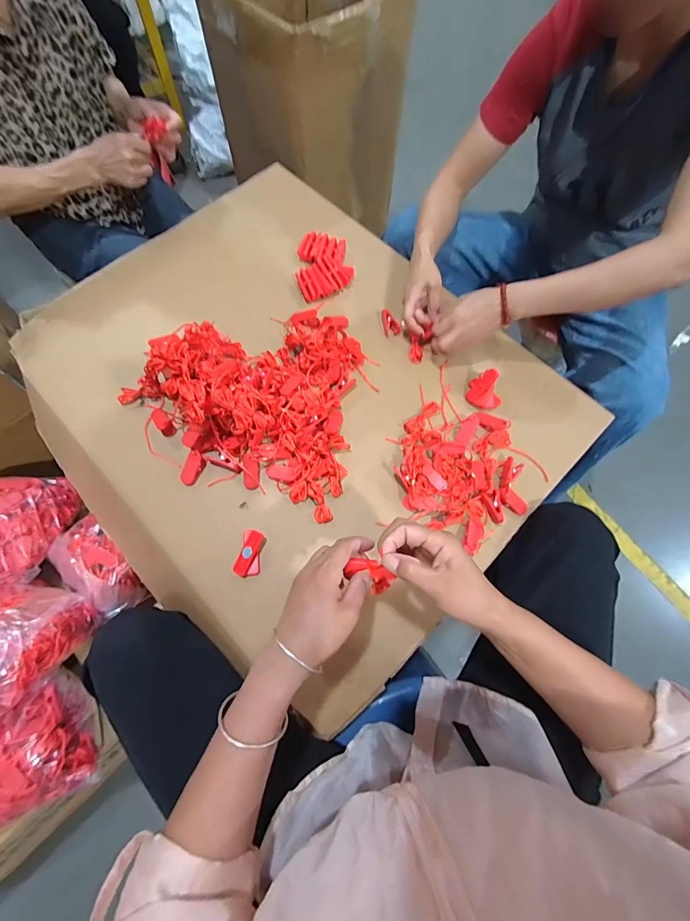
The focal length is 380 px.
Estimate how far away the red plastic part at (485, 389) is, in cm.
58.6
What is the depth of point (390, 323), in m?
0.631
